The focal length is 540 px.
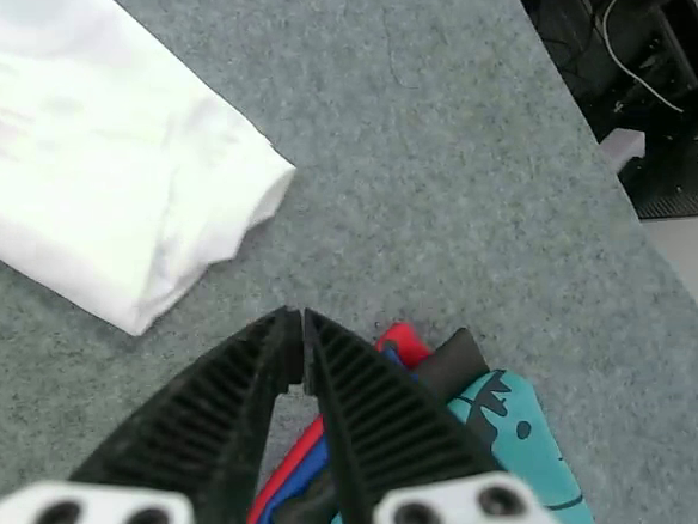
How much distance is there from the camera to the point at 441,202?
1.130 ft

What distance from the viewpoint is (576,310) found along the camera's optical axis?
387 millimetres

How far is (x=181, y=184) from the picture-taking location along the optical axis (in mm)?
279

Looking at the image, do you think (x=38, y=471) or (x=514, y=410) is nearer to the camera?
(x=38, y=471)

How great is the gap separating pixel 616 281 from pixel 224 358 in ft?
1.196

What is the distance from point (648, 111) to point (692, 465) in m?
1.142

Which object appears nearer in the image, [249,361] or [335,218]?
[249,361]

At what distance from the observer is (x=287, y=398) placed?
30.0 cm

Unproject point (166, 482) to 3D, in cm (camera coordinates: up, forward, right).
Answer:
(-3.3, 8.1, -2.7)

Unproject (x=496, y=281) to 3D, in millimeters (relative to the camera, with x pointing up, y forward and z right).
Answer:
(-13, 359, 97)

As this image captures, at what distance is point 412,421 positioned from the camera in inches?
3.76

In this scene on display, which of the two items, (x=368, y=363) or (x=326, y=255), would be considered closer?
(x=368, y=363)

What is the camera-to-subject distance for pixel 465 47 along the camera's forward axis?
0.355m

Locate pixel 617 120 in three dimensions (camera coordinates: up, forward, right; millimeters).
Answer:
(338, 1309, 638)

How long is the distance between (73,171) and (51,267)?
47 millimetres

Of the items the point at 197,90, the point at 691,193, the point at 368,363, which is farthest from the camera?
the point at 691,193

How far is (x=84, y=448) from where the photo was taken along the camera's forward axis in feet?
0.848

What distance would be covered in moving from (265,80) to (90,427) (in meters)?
0.201

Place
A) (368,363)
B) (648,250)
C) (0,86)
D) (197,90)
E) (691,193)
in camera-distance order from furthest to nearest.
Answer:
1. (691,193)
2. (648,250)
3. (197,90)
4. (0,86)
5. (368,363)

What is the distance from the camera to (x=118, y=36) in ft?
0.885

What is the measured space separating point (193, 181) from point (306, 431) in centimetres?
14.9

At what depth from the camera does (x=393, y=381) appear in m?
0.106

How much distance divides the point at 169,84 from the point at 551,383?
30.5 cm
